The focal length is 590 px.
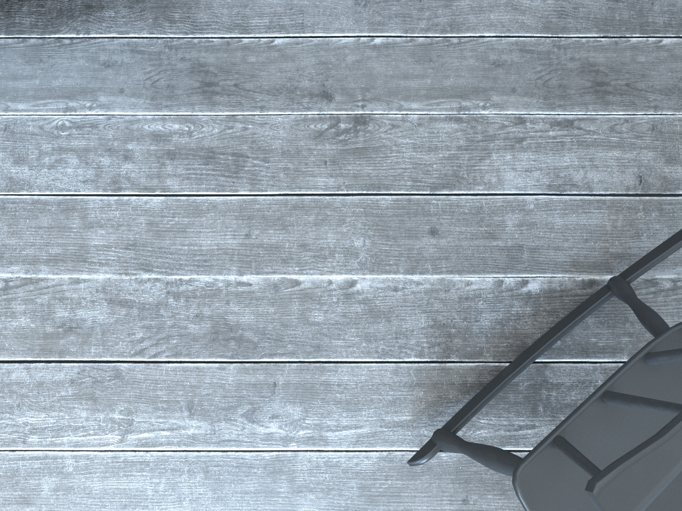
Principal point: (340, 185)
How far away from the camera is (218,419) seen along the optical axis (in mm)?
1184

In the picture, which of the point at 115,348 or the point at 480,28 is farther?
the point at 480,28

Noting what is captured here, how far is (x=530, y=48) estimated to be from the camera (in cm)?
127

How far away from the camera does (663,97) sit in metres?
1.26

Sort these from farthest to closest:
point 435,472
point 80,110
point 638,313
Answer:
point 80,110 > point 435,472 > point 638,313

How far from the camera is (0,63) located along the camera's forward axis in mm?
1269

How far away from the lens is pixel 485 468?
1171mm

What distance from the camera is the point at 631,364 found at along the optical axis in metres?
0.85

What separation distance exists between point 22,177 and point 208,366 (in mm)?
562

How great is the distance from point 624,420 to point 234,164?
84cm

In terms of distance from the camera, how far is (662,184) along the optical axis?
4.06 feet

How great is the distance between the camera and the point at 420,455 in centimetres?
112

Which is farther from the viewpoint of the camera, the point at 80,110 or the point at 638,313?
the point at 80,110

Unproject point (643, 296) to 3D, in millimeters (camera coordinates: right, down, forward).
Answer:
(624, 229, 1212)

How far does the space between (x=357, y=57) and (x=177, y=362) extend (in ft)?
2.45

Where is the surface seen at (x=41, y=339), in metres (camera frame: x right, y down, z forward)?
(-0.61, 0.31, 1.20)

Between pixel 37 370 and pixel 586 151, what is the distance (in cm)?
123

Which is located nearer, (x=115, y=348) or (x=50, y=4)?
(x=115, y=348)

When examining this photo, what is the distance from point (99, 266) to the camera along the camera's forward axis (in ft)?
4.00

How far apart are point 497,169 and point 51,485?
111 cm

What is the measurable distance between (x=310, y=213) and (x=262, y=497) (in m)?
0.57

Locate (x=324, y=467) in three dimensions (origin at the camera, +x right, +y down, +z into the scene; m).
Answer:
(-0.03, 0.56, 1.17)

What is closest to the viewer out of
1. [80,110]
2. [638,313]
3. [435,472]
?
[638,313]
